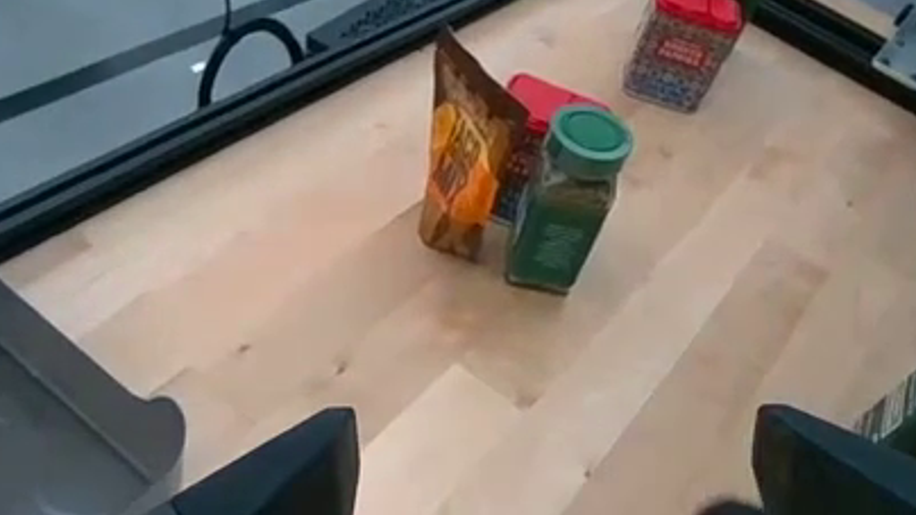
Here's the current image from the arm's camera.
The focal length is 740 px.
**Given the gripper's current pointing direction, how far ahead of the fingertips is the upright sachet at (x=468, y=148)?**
30.8cm

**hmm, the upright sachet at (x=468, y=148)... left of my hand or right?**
Left

